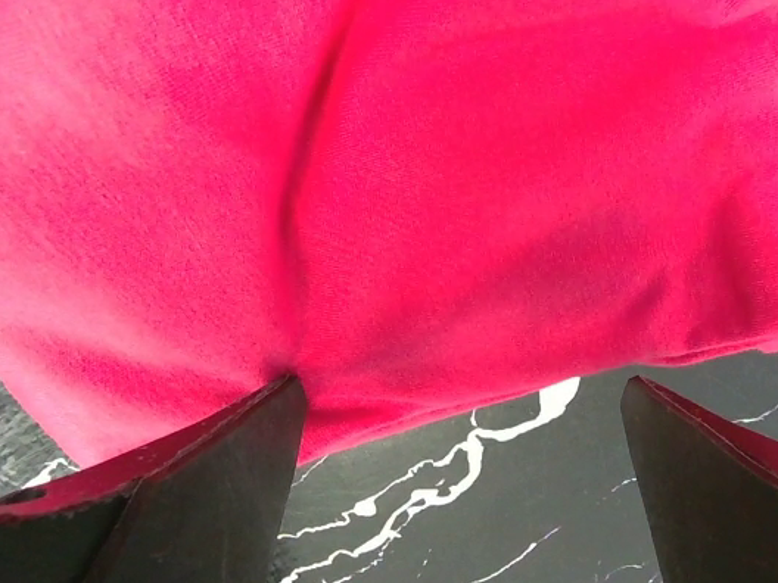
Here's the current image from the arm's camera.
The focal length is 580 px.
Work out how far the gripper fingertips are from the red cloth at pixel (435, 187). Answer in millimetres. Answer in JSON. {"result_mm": 53}
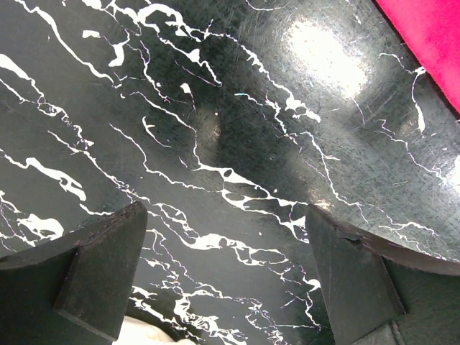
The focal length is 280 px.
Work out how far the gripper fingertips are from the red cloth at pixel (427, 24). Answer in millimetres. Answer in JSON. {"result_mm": 156}
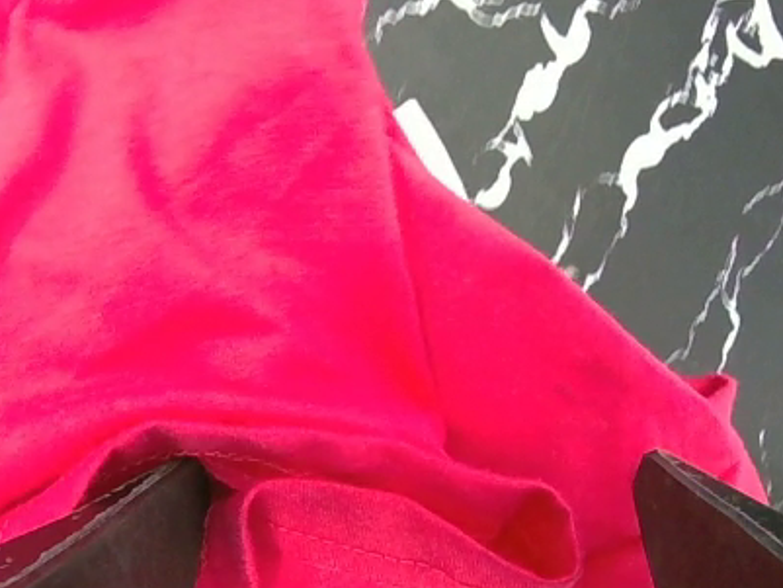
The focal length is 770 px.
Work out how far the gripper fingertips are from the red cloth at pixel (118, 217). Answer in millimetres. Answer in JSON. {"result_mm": 71}
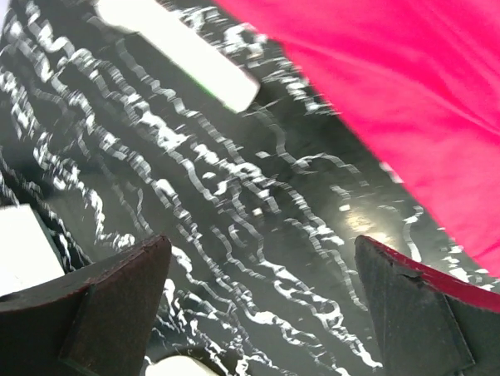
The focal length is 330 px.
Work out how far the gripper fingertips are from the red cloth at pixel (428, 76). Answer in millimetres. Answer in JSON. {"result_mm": 194}
